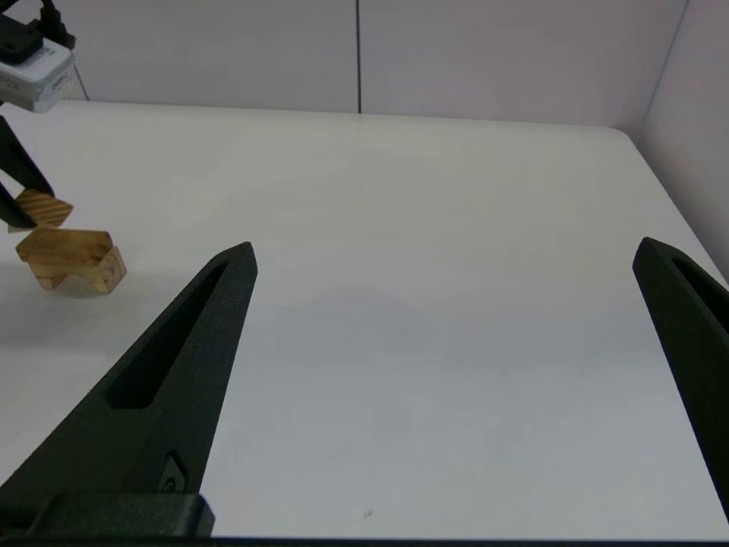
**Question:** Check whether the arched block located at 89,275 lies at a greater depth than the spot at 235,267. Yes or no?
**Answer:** yes

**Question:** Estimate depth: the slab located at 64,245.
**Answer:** approximately 38.6 cm

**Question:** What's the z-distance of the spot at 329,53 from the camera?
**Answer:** approximately 64.0 cm

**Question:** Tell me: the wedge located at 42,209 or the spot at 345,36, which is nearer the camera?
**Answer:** the wedge located at 42,209

